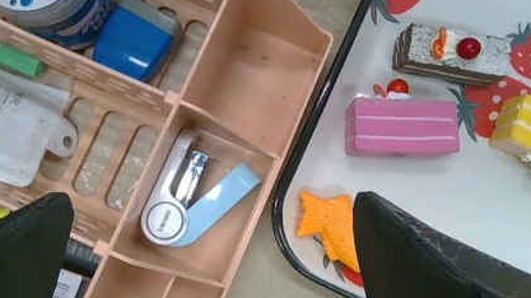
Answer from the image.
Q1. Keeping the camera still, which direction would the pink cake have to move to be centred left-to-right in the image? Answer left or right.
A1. Left.

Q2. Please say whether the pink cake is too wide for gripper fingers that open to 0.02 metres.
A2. Yes.

